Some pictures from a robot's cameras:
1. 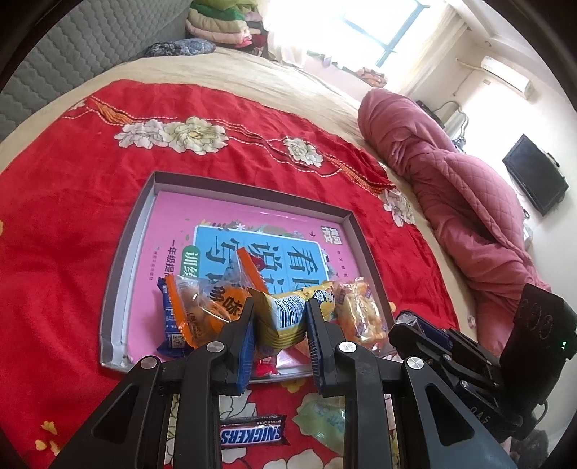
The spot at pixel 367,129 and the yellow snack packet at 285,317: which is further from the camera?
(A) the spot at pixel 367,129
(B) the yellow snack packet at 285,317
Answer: A
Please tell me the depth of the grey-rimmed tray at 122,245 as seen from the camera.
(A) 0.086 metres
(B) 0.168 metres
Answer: B
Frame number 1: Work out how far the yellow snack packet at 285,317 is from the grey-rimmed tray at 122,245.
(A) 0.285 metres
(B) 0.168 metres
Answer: B
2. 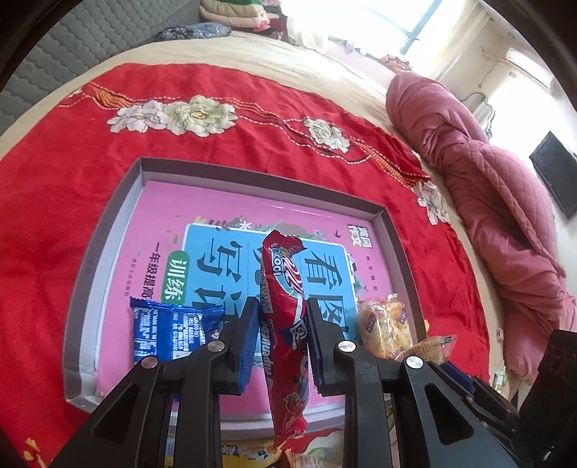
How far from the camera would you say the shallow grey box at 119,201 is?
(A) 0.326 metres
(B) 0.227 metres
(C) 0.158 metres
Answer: C
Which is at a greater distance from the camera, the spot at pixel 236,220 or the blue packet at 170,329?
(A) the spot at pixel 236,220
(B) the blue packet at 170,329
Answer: A
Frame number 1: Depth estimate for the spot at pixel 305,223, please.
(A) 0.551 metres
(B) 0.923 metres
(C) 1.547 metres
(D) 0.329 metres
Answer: D
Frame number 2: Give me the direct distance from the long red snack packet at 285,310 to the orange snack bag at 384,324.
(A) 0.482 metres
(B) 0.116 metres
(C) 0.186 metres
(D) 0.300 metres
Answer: B
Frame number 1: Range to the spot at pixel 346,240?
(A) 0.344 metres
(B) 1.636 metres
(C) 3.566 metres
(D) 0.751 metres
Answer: A
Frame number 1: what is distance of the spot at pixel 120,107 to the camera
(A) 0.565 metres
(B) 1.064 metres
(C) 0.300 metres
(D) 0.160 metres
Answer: C
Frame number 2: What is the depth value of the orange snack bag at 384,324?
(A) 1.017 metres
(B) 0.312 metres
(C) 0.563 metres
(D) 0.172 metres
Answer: D
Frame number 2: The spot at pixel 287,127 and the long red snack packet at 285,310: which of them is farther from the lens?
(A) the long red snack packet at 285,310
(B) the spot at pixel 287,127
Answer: B
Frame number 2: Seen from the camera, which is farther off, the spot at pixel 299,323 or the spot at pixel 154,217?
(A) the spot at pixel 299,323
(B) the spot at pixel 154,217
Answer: B
